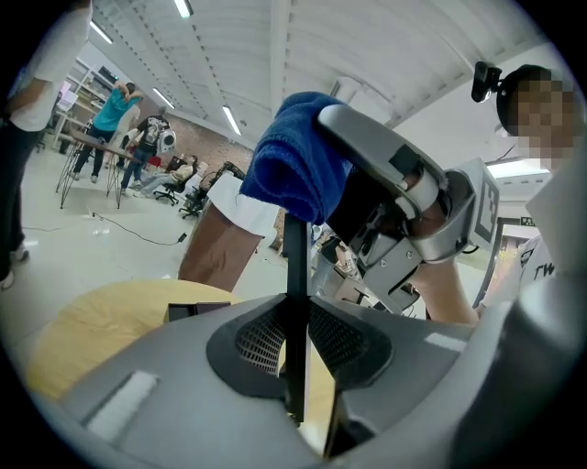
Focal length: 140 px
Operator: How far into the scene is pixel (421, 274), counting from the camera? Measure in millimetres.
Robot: 111 millimetres
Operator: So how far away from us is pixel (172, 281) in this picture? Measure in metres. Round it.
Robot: 0.30 metres
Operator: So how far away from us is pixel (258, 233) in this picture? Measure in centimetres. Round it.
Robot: 85 centimetres
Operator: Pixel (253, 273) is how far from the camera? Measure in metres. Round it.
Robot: 2.30 metres
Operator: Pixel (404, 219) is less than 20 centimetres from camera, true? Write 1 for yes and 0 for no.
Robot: 1
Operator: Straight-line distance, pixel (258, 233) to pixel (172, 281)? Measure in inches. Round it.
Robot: 23 inches
